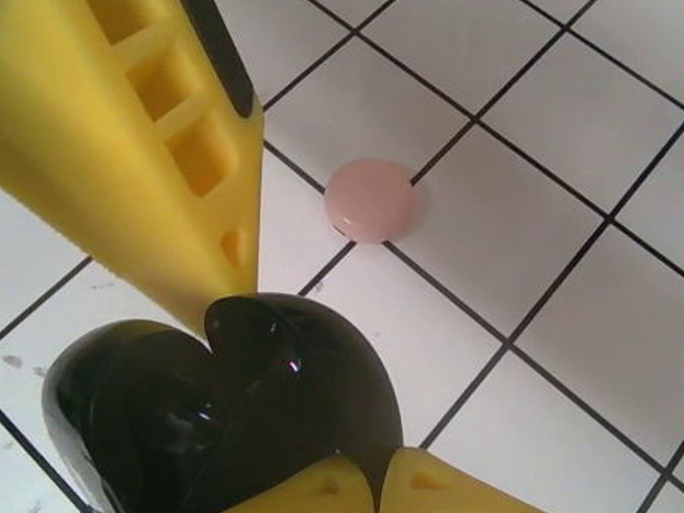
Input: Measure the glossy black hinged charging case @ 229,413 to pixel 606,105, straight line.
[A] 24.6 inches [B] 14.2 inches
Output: [B]
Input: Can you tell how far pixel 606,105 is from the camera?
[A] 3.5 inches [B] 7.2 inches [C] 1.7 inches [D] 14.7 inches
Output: [D]
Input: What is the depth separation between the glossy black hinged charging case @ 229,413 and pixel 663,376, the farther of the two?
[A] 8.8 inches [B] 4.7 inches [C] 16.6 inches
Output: [A]
